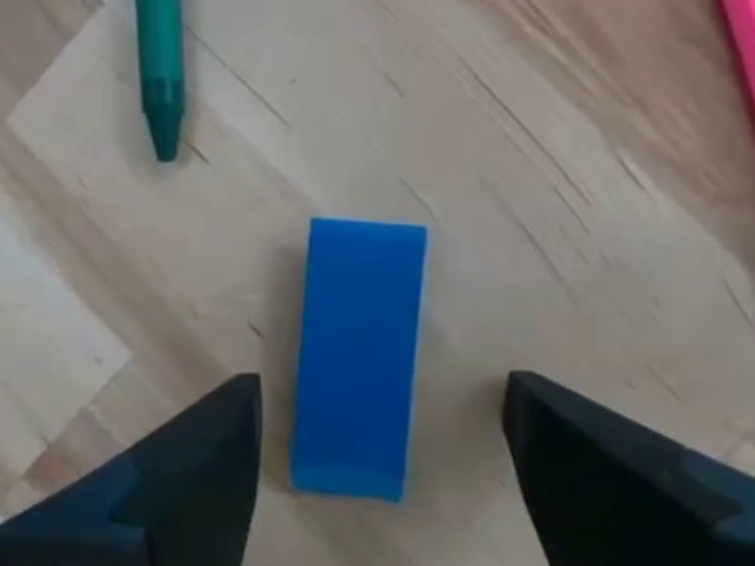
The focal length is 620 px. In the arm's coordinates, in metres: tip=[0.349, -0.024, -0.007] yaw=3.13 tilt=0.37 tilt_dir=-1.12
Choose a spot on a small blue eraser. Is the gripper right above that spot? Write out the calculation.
Small blue eraser: at (366, 254)
Going straight down, the gripper lands at: (394, 395)
Offset right in the picture: about -0.004 m
Offset up in the picture: about 0.025 m
Picture right, in the arm's axes = (cos(yaw), sin(yaw)) = (cos(3.13), sin(3.13)) = (-1.000, 0.012)
Picture up, in the arm's axes = (-sin(yaw), cos(yaw)) = (-0.012, -1.000)
Move = offset right * picture right + offset up * picture up = -0.004 * (-1.000, 0.012) + 0.025 * (-0.012, -1.000) = (0.004, -0.025) m
New position = tip + move = (0.349, -0.024) + (0.004, -0.025) = (0.353, -0.049) m
Length of the move = sqrt(0.004^2 + (-0.025)^2) = 0.025 m
Lined up (within 0.02 m)? 0.025 >= 0.02, so no
